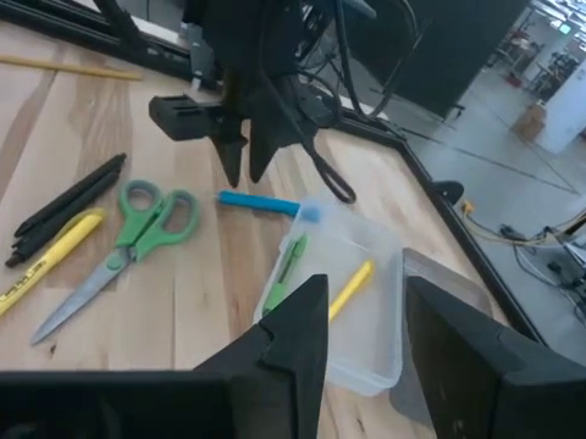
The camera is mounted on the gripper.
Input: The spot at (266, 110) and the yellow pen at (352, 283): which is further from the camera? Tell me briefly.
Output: The yellow pen at (352, 283), by depth.
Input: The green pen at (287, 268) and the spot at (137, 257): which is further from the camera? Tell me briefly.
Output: The green pen at (287, 268), by depth.
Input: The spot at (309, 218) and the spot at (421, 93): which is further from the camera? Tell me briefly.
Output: The spot at (421, 93), by depth.
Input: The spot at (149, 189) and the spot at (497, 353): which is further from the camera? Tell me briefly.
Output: The spot at (149, 189), by depth.
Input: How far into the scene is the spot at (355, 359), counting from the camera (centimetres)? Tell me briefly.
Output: Looks like 35.9 cm.
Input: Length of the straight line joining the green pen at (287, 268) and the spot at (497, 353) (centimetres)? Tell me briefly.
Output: Around 34.8 cm.
